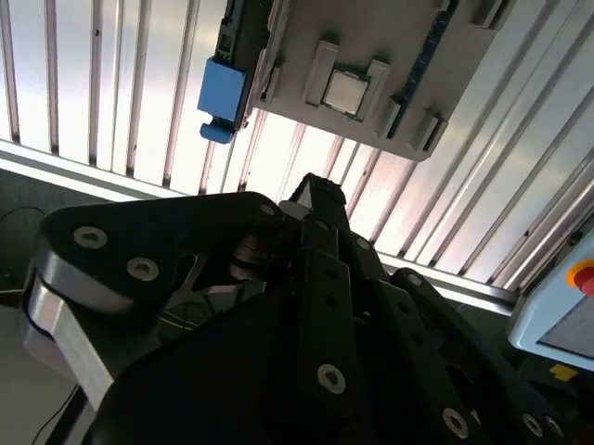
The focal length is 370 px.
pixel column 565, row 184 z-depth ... 376 millimeters
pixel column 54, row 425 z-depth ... 1054 millimeters
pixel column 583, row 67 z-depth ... 318 millimeters
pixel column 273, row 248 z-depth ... 113 millimeters
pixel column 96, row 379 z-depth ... 64 millimeters
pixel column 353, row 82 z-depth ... 319 millimeters
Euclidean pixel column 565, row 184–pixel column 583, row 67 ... 116 millimeters
